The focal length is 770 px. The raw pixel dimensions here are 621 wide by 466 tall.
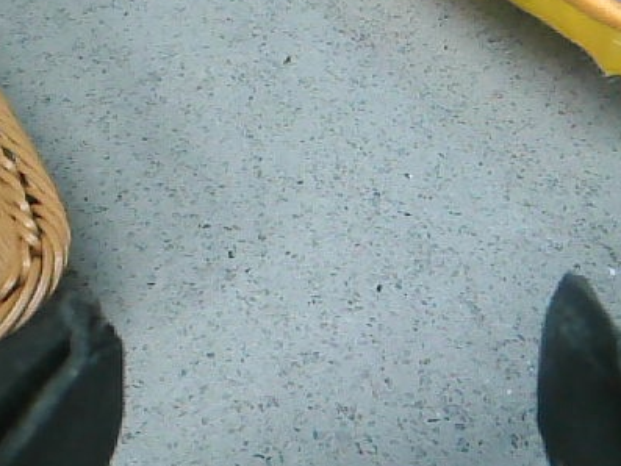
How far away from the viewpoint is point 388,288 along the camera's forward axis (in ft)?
0.999

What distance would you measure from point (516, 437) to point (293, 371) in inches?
3.25

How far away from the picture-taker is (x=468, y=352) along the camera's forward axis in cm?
28.8

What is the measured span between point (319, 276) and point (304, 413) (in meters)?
0.057

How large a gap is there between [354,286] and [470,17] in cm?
17.4

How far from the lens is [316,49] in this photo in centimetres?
38.3

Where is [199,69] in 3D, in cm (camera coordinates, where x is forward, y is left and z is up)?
(37.5, 5.4, 8.0)

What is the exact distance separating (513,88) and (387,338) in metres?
0.150

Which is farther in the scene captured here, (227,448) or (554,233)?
(554,233)

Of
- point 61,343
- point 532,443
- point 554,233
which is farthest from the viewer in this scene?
point 554,233

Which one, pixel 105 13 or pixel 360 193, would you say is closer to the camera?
pixel 360 193

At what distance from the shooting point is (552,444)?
107mm

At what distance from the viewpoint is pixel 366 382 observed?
0.282m

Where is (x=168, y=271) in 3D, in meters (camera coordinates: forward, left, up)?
(0.310, 0.056, -0.015)

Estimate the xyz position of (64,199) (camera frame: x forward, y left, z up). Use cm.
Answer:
(32.9, 10.3, 1.4)

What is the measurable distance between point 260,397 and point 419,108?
15.9 centimetres

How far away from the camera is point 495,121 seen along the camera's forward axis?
0.354 meters

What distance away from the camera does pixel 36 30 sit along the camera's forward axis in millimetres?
391

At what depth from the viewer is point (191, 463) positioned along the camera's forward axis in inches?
10.50

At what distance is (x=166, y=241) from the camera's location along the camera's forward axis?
1.044ft

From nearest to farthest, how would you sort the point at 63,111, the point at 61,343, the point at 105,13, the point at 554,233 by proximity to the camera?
1. the point at 61,343
2. the point at 554,233
3. the point at 63,111
4. the point at 105,13

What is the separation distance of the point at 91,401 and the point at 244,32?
0.318m

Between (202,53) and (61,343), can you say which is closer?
(61,343)
